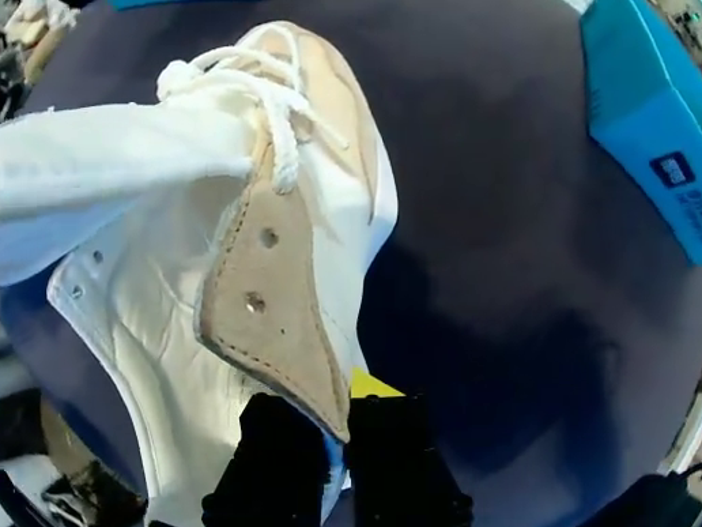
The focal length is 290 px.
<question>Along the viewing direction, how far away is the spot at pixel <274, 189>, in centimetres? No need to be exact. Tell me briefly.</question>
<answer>The camera sees the spot at pixel <274, 189> at a depth of 8 centimetres.</answer>
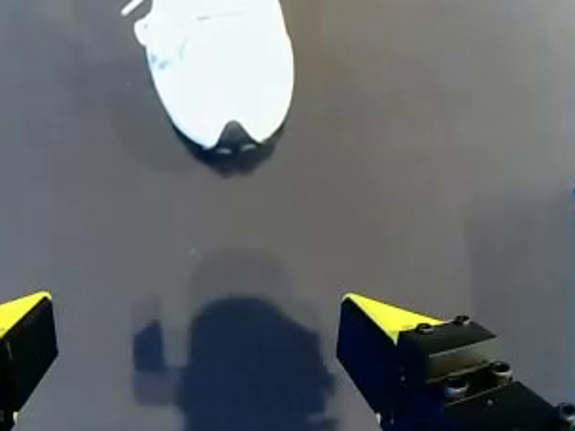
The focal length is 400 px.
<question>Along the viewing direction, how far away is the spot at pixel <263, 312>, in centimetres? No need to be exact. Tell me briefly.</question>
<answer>The camera sees the spot at pixel <263, 312> at a depth of 27 centimetres.</answer>
